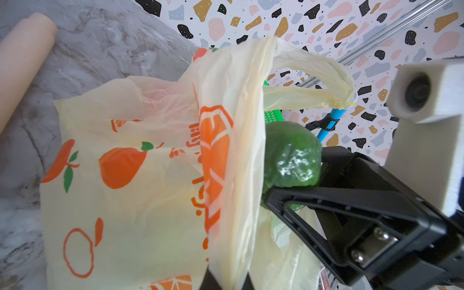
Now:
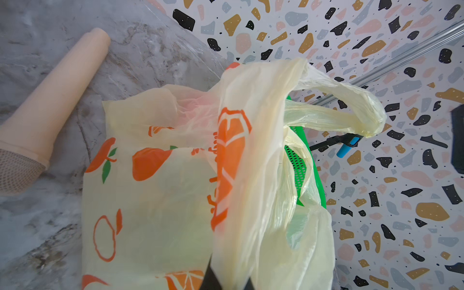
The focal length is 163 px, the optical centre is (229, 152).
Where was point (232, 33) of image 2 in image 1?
[204, 18]
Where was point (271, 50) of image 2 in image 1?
[246, 36]
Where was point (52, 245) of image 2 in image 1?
[3, 269]
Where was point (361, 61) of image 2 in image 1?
[335, 46]
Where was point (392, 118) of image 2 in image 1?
[365, 100]
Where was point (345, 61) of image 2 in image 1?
[321, 46]
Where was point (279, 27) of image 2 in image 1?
[252, 11]
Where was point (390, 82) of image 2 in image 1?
[362, 65]
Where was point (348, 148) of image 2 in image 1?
[326, 132]
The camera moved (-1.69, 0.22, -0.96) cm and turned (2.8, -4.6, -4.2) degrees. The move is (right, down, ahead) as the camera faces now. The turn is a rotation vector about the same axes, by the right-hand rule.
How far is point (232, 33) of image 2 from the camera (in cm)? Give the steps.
Match in image 1: (204, 18)
Lens distortion: small, but non-square pixels can throw off triangulation
Depth ≈ 47.0 cm
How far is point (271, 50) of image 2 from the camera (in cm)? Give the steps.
Match in image 1: (246, 36)
Lens distortion: small, but non-square pixels can throw off triangulation
Depth ≈ 53.1 cm
